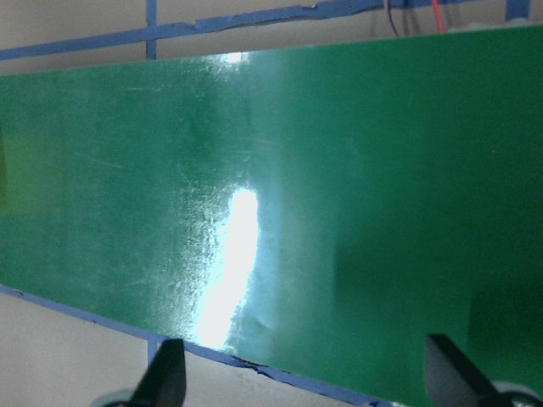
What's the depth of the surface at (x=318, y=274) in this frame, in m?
0.176
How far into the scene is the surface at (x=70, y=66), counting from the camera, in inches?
13.2
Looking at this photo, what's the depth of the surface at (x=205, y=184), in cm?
19.9
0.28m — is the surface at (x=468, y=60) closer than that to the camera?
yes
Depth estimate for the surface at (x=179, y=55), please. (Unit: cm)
28.5
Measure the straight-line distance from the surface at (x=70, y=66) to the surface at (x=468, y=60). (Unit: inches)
12.5
